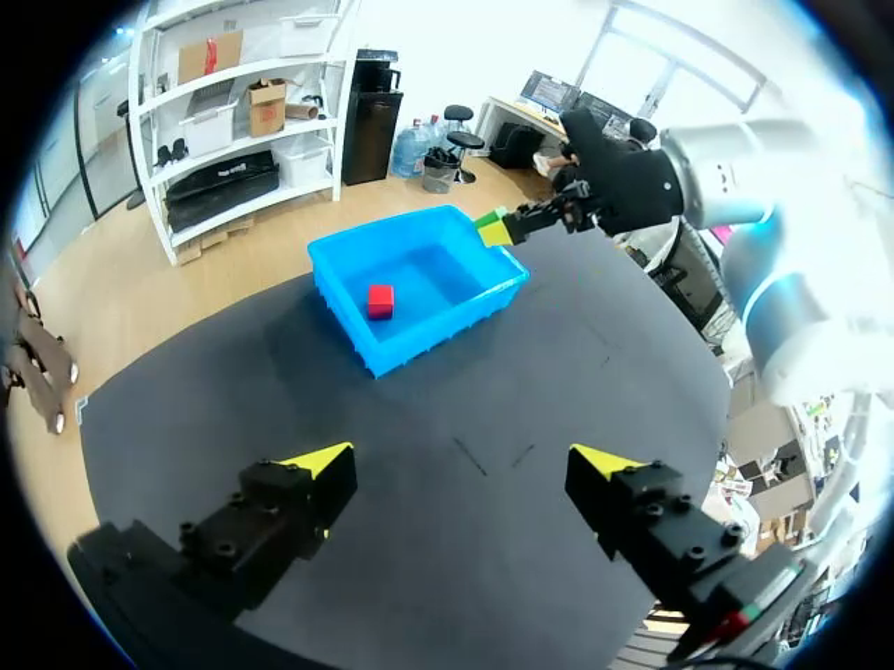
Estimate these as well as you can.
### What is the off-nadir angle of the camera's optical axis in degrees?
38

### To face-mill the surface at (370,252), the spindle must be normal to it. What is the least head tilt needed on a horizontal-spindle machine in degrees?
5

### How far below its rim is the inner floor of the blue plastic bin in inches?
3

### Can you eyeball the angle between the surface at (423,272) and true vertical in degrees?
88

